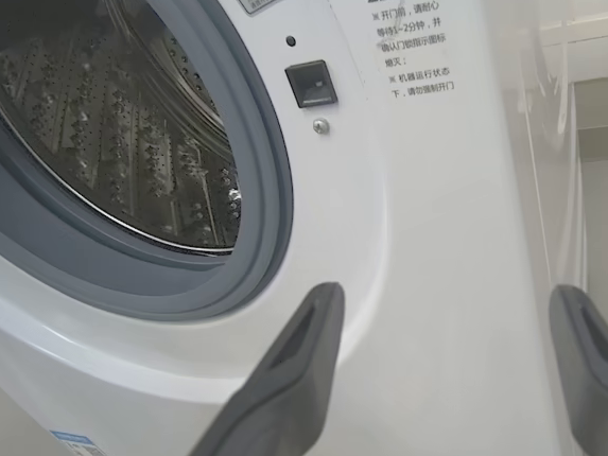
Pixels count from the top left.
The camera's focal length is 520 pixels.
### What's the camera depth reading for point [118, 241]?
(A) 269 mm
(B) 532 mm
B

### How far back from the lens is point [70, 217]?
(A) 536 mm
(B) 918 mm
A

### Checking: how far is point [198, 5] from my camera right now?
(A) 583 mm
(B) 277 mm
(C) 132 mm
B

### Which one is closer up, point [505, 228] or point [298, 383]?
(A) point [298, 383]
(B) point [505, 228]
A

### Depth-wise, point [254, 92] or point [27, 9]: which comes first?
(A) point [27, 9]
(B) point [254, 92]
B

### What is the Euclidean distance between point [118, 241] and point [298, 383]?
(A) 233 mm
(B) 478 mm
B

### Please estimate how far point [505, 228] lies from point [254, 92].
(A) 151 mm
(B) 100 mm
A

